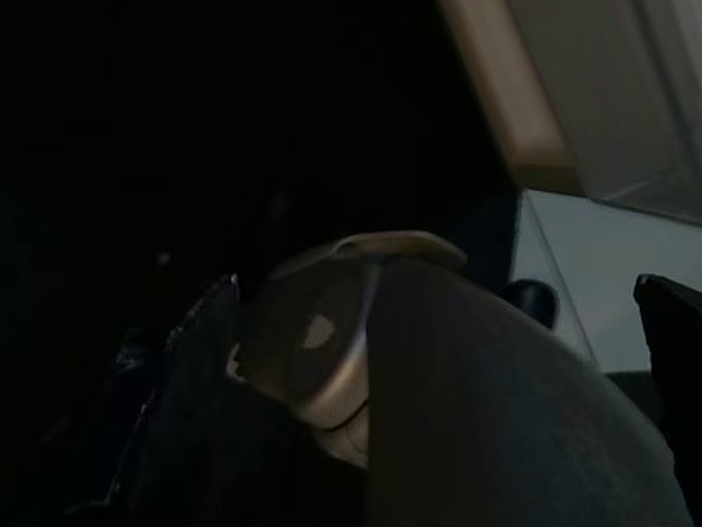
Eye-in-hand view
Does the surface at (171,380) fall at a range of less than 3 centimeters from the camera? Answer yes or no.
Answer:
No
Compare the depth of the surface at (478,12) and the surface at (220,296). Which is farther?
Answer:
surface at (478,12)
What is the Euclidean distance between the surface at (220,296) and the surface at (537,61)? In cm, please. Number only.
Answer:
35.8
